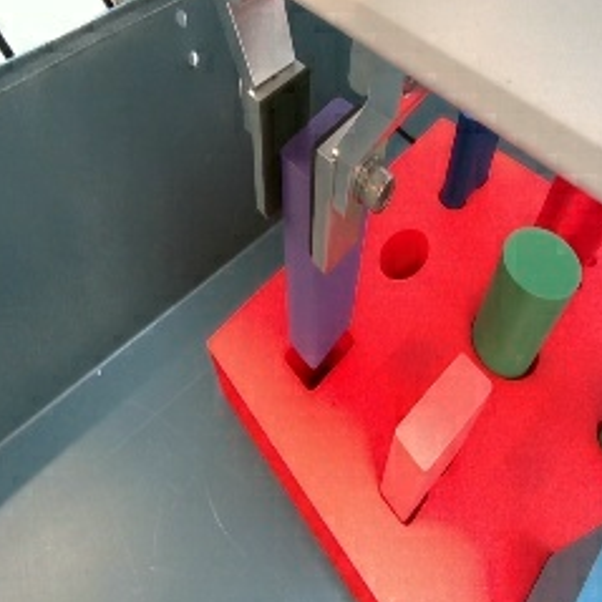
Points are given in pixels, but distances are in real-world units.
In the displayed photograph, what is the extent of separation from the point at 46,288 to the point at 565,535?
0.298m

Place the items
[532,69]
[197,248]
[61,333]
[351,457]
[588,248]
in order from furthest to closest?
[197,248] > [61,333] > [588,248] > [351,457] > [532,69]

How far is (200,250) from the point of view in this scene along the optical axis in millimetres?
303

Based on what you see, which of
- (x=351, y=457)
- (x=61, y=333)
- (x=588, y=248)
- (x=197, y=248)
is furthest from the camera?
(x=197, y=248)

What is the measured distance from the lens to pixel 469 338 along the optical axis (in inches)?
8.68

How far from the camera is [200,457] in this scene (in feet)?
0.814

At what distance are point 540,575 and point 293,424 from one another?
116mm

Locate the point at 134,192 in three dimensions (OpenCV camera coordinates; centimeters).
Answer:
(-11.2, -5.5, 25.9)

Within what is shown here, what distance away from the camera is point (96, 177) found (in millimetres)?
242

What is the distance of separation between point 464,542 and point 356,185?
5.22 inches

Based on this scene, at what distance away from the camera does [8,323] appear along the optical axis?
237 mm

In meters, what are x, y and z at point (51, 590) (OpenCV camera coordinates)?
(-0.141, 0.123, 0.217)

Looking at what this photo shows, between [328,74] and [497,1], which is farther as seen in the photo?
[328,74]

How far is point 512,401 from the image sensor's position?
7.99 inches

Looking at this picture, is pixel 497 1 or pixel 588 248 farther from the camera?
pixel 588 248

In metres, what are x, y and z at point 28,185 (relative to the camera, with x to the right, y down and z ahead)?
(-0.158, -0.051, 0.221)

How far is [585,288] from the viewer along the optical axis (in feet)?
0.760

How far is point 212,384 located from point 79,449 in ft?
0.302

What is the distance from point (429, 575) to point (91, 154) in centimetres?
25.0

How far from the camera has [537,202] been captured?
0.264m

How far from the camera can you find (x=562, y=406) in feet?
0.658

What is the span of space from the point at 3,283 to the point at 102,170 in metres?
0.077

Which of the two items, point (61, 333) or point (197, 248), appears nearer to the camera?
point (61, 333)
